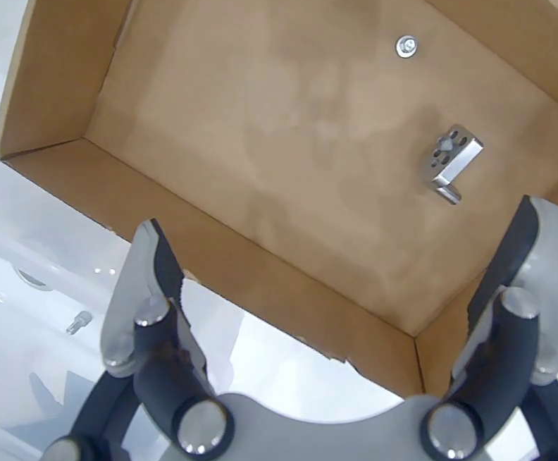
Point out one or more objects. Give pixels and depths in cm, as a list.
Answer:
- round washer (404, 46): 18.6 cm
- angled bracket (453, 163): 19.0 cm

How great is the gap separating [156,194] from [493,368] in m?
0.23

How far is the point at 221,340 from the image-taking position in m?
0.32

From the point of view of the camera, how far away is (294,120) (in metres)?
0.22

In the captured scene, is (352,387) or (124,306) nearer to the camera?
(124,306)

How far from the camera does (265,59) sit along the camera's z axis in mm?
208

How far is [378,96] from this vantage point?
204 millimetres

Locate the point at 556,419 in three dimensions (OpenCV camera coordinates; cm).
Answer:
(6.4, 4.4, 7.2)

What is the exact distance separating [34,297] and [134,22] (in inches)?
10.75

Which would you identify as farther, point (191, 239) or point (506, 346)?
point (191, 239)

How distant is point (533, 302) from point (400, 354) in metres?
0.19

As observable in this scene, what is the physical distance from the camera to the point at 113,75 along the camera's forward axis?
0.23m

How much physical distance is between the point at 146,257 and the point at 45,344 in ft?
1.05

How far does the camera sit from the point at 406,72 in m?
0.20

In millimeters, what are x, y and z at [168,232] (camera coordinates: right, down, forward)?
(-69, 1, 230)

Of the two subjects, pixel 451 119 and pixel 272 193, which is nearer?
pixel 451 119

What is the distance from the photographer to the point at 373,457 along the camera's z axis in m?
0.06

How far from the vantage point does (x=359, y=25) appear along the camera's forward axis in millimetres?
189
